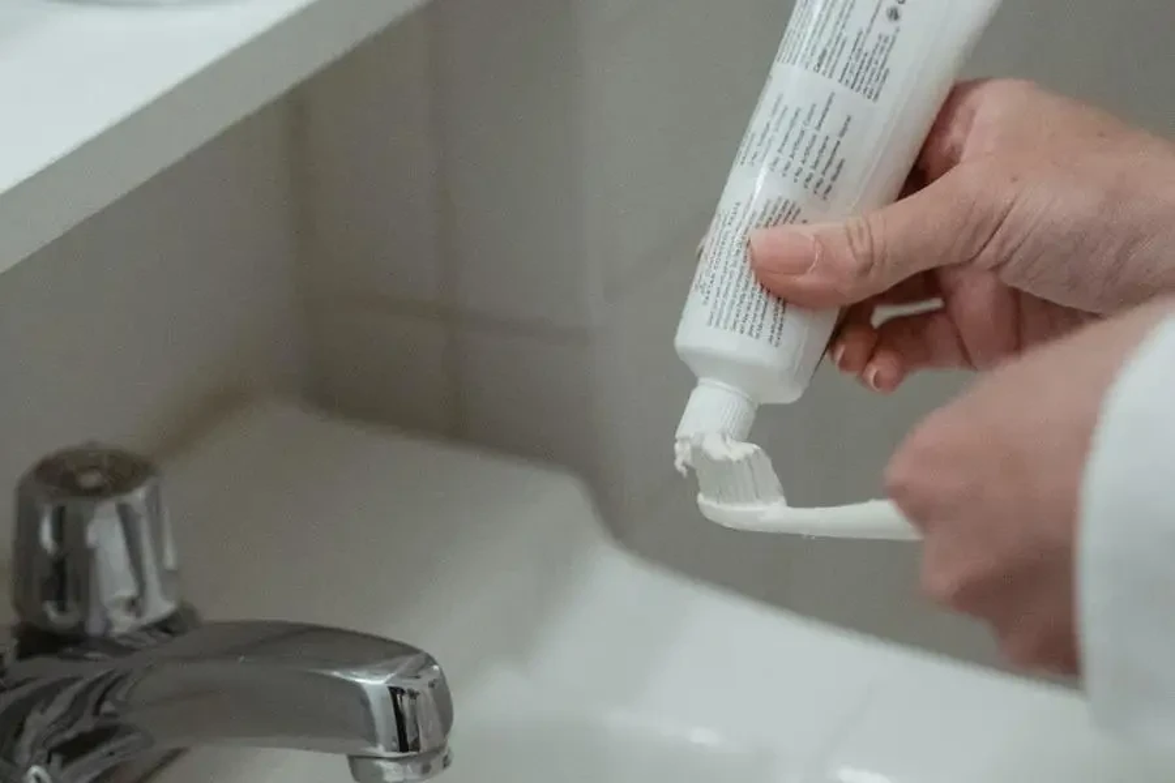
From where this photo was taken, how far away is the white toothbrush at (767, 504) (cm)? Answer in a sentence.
It's roughly 70.3 centimeters from the lens.
